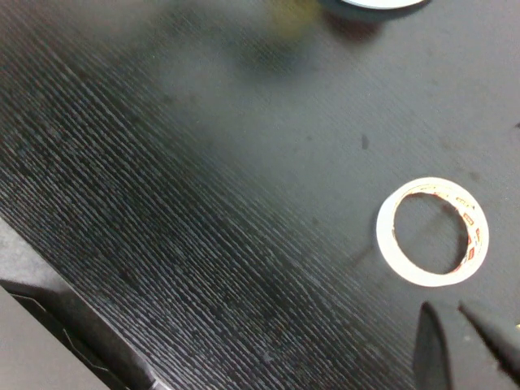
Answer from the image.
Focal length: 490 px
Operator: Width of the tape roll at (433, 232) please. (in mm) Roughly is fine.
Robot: About 94mm, judging by the image.
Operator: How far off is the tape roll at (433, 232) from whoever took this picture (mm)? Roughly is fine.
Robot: 429mm, roughly.
